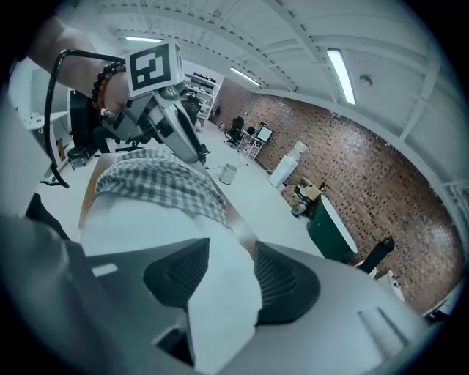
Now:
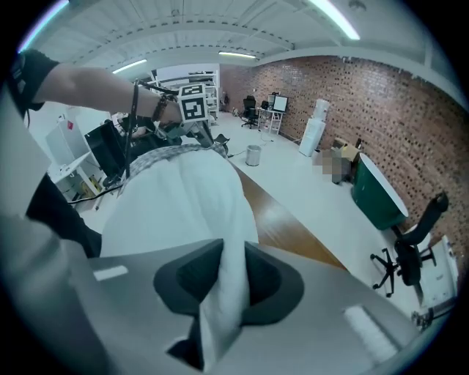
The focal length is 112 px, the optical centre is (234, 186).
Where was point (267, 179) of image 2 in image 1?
[237, 200]
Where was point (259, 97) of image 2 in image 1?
[248, 121]
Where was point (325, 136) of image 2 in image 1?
[294, 174]
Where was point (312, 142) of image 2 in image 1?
[282, 176]
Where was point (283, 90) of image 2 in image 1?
[271, 123]
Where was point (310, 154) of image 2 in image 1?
[277, 186]
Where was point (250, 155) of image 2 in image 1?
[225, 173]
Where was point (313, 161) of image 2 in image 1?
[279, 192]
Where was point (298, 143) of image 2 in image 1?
[269, 173]
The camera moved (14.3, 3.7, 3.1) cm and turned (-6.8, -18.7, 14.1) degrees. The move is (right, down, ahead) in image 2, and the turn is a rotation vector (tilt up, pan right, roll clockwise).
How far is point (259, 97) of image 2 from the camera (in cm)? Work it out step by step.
In image 1: (248, 121)
Lens distortion: too large to triangulate
Depth by eye ≈ 334.4 cm
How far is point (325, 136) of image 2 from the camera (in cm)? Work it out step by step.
In image 1: (294, 174)
Lens distortion: too large to triangulate
Depth by eye ≈ 198.9 cm
